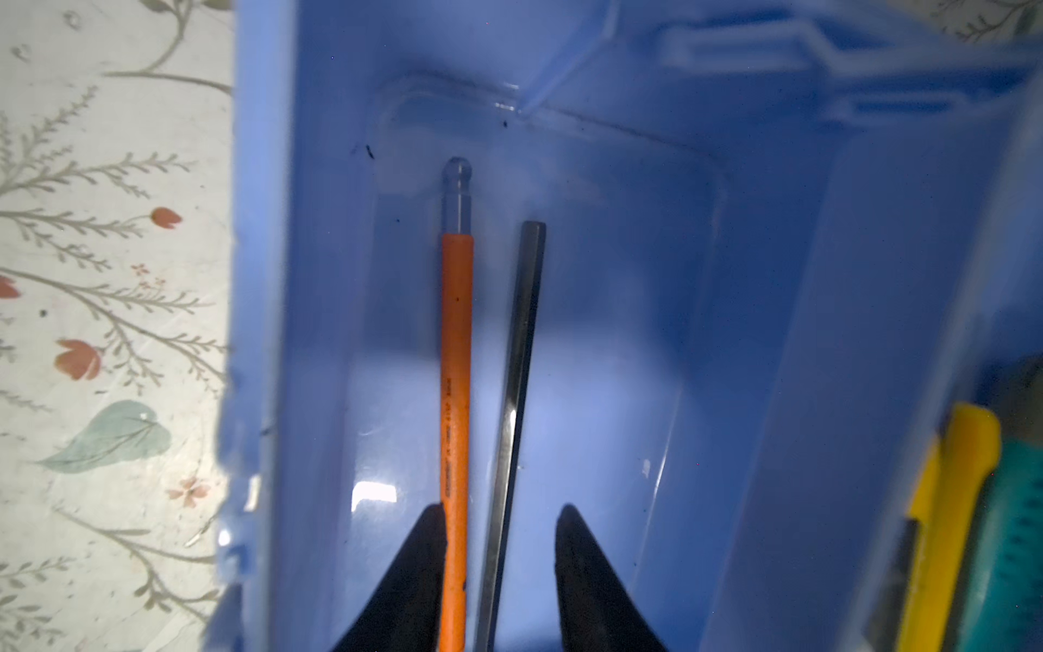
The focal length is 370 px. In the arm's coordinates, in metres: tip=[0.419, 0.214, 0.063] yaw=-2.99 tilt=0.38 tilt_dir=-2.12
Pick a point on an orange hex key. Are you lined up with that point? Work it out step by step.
Orange hex key: at (457, 367)
Going straight down, the gripper lands at: (470, 443)
Gap right in the picture: about -0.005 m
Gap up in the picture: about 0.028 m
Picture right, in the arm's axes = (cos(yaw), sin(yaw)) = (cos(-2.99), sin(-2.99)) = (-0.989, -0.151)
Picture up, in the arm's axes = (-sin(yaw), cos(yaw)) = (0.151, -0.989)
Move = gap right * picture right + gap up * picture up = -0.005 * (-0.989, -0.151) + 0.028 * (0.151, -0.989) = (0.009, -0.027) m
New position = tip + move = (0.419, 0.214) + (0.009, -0.027) = (0.428, 0.187) m
Distance to move = sqrt(0.009^2 + (-0.027)^2) = 0.028 m
Lined up (within 0.02 m)? 0.028 >= 0.02, so no
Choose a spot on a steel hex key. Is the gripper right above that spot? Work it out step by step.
Steel hex key: at (516, 395)
Going straight down, the gripper lands at: (470, 443)
Gap right in the picture: about 0.019 m
Gap up in the picture: about 0.013 m
Picture right, in the arm's axes = (cos(yaw), sin(yaw)) = (cos(-2.99), sin(-2.99)) = (-0.989, -0.151)
Picture up, in the arm's axes = (-sin(yaw), cos(yaw)) = (0.151, -0.989)
Move = gap right * picture right + gap up * picture up = 0.019 * (-0.989, -0.151) + 0.013 * (0.151, -0.989) = (-0.017, -0.016) m
New position = tip + move = (0.419, 0.214) + (-0.017, -0.016) = (0.402, 0.198) m
Distance to move = sqrt((-0.017)^2 + (-0.016)^2) = 0.023 m
Lined up (within 0.02 m)? 0.023 >= 0.02, so no
